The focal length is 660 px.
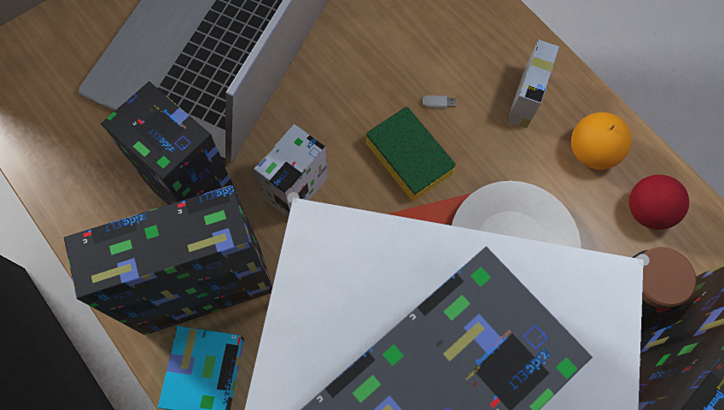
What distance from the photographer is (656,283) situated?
646 mm

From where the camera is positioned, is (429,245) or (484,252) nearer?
(484,252)

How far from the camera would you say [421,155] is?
2.676ft

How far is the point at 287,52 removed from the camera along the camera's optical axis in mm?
812

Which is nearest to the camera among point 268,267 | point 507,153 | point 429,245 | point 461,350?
point 461,350

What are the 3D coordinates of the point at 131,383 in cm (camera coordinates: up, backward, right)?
(-37.6, -139.6, -48.6)

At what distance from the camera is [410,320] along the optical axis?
40.8cm

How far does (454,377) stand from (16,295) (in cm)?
114.9

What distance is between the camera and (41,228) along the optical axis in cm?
80.4

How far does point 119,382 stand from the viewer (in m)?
1.396

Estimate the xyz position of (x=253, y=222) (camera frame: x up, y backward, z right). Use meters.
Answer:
(-0.022, -0.813, -0.133)

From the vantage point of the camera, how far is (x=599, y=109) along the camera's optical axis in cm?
87.7

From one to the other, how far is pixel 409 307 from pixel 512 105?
467mm

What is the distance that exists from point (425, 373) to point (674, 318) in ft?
1.220

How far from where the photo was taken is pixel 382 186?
2.733 ft

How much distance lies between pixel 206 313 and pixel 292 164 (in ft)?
0.668

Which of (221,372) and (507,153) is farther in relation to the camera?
(507,153)

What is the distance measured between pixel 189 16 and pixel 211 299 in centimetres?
40.6

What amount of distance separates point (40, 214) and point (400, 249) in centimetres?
53.2

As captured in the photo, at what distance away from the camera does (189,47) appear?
88.0cm

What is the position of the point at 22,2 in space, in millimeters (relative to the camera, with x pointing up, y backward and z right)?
(273, -891, -457)

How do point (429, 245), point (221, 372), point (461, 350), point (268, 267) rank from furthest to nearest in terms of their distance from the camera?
point (268, 267) → point (221, 372) → point (429, 245) → point (461, 350)
